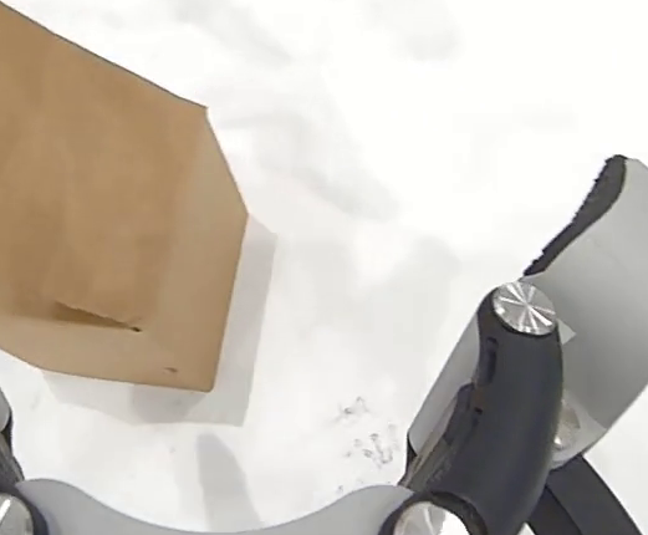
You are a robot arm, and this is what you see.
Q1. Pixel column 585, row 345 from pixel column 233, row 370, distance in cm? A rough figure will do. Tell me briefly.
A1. About 18cm, straight-line.

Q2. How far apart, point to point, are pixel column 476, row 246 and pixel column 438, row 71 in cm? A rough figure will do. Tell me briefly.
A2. Close to 9cm.

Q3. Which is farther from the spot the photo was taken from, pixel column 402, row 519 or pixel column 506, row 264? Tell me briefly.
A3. Farther: pixel column 506, row 264

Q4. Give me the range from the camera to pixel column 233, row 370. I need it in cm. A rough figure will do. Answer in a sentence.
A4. It's about 25cm away.

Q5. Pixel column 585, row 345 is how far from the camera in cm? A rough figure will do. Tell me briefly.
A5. Estimated at 8cm.

